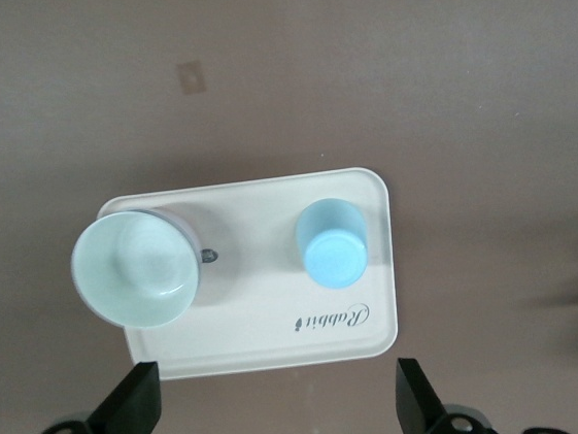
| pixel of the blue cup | x=332, y=242 |
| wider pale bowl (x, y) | x=135, y=269 |
